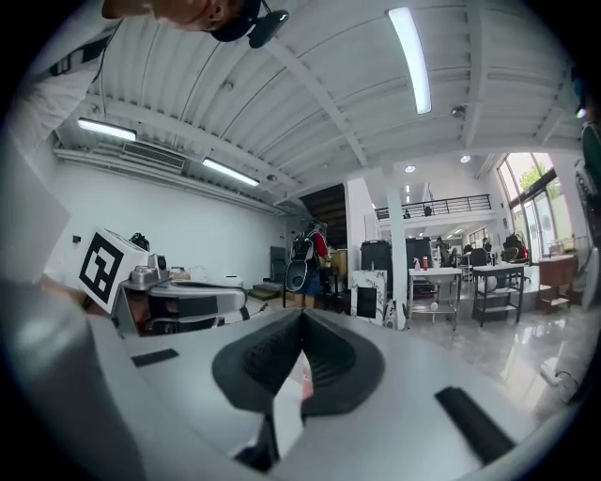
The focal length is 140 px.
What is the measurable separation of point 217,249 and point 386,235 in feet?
26.850

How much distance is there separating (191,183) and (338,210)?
12.751 ft

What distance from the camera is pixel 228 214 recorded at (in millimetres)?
3820

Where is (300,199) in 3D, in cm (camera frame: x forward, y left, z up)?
(415.3, 10.2, 123.4)

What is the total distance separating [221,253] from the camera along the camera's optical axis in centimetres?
358.2

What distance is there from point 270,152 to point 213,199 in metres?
2.181

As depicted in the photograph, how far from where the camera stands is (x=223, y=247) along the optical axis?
3636 mm

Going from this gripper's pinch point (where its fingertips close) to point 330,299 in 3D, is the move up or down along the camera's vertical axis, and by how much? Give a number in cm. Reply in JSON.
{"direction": "down", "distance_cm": 106.2}

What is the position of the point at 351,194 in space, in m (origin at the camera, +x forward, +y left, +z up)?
(3.119, -1.119, 1.066)

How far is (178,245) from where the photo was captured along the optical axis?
9.061ft

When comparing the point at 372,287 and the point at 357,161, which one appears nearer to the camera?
the point at 372,287

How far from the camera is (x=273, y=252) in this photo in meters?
4.844

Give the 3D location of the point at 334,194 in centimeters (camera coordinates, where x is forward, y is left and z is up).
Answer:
(366.8, -84.2, 123.3)

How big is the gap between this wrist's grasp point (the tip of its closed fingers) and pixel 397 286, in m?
2.466

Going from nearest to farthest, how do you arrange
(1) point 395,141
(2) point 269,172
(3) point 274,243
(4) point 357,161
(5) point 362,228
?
(1) point 395,141 < (4) point 357,161 < (2) point 269,172 < (5) point 362,228 < (3) point 274,243

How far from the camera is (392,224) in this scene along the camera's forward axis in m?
2.127

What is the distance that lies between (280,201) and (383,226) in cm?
640.2

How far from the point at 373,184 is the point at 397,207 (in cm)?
433.7

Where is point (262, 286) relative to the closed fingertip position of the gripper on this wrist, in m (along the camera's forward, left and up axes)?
(4.175, 1.286, -1.377)

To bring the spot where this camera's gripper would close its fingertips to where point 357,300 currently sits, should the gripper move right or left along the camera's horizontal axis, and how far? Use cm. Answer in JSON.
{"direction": "right", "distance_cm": 80.4}

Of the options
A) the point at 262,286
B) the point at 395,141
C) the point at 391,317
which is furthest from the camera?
the point at 262,286

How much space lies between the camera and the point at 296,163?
2837mm

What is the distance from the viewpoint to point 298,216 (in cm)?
532.6

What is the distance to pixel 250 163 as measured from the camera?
2.573 meters

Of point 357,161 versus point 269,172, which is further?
point 269,172

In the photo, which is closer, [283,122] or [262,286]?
[283,122]

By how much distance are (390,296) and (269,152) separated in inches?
138.02
